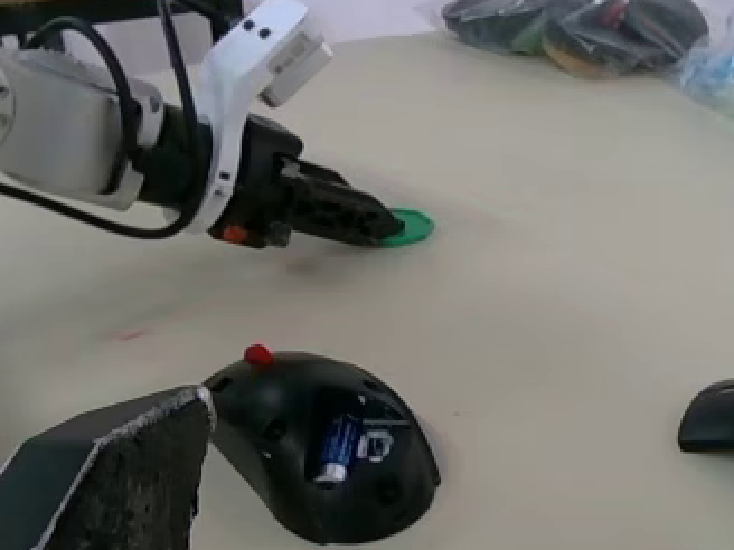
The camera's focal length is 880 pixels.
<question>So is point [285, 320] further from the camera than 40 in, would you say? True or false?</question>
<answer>false</answer>
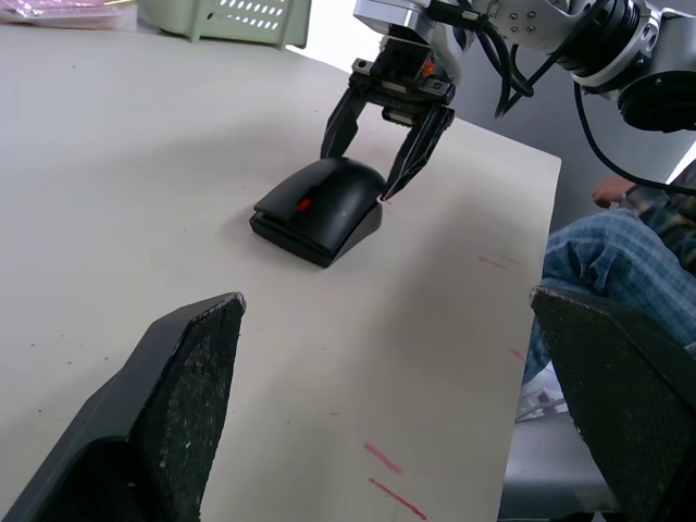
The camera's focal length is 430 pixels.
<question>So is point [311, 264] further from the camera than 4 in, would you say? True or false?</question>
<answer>true</answer>
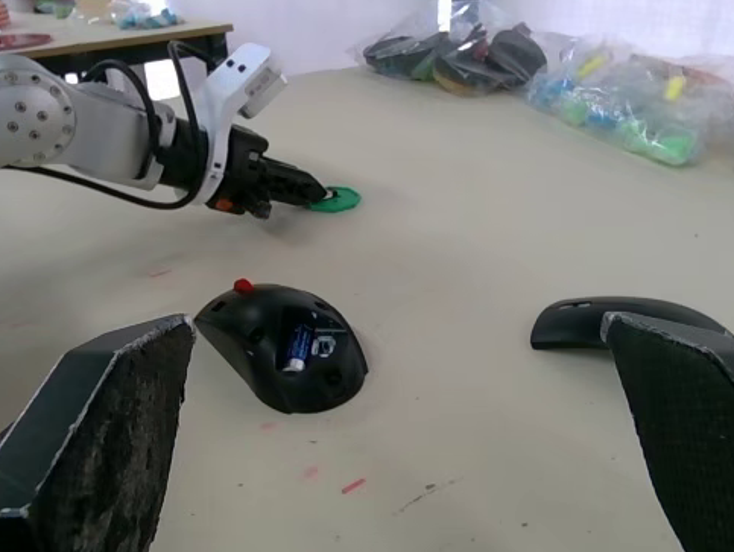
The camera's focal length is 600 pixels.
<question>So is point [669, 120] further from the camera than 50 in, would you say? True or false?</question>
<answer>false</answer>
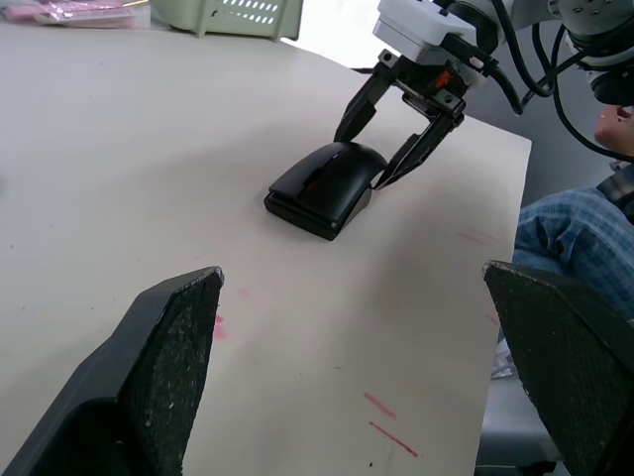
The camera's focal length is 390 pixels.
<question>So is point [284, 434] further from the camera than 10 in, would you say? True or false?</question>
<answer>false</answer>
